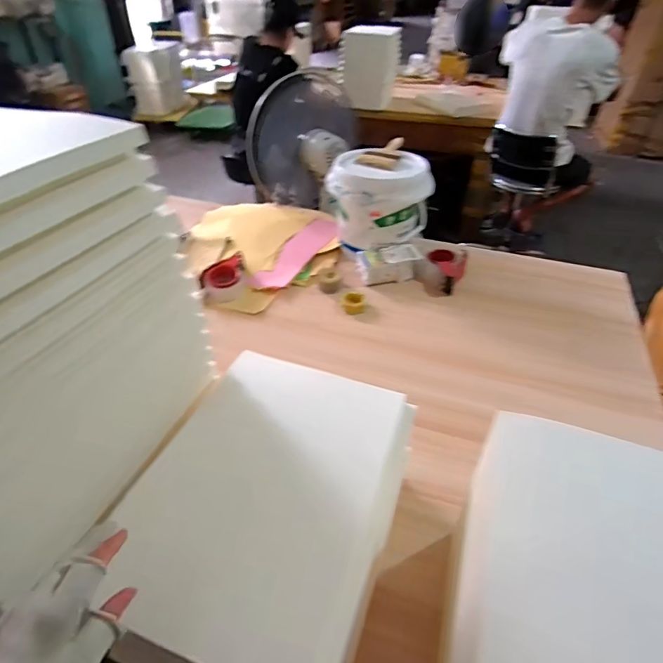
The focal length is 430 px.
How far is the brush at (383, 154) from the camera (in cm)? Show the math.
Edges: (356, 162), (404, 140)
Actual size parallel to the image plane: about 14.6 cm
Apparent size = sqrt((404 - 356)^2 + (162 - 140)^2) = 53 px
Depth = focal length * actual size / apparent size = 430 * 14.6 / 53 = 118.5 cm
